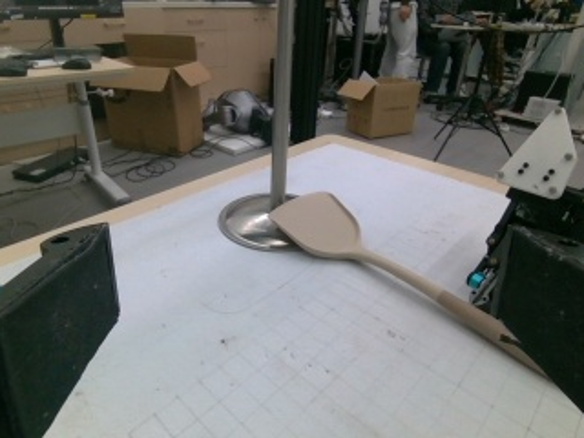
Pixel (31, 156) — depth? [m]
2.3 metres

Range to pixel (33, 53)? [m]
1.5 metres

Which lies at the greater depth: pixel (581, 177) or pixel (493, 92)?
pixel (493, 92)

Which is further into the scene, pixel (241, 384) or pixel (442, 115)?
pixel (442, 115)

